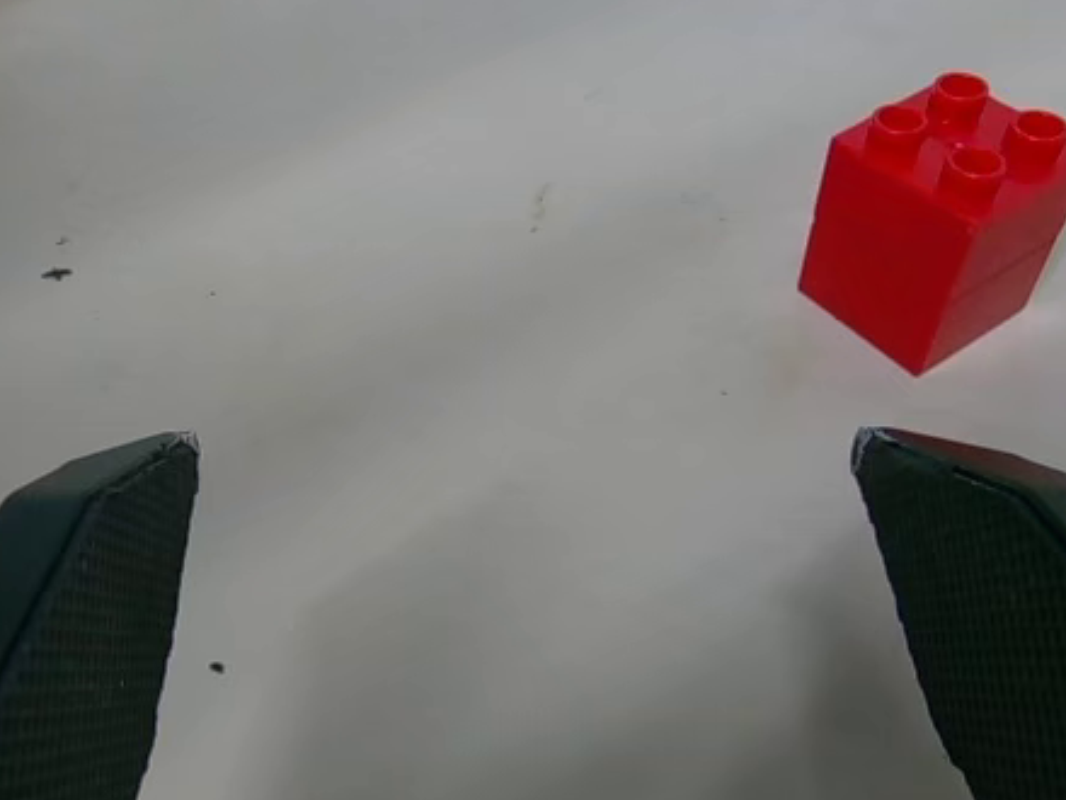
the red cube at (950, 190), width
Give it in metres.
about 0.044 metres
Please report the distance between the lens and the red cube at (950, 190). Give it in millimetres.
about 154 millimetres
